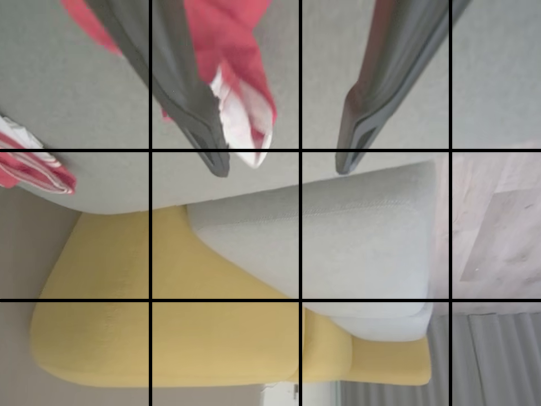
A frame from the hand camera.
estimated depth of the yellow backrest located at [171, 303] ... 0.69 m
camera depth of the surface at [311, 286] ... 0.90 m
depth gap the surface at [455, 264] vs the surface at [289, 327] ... 0.32 m
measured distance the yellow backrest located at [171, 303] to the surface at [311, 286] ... 0.43 m
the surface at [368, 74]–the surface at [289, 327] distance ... 1.39 m
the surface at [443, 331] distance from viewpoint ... 3.01 m
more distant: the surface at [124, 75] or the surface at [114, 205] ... the surface at [114, 205]
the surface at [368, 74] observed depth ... 0.07 m
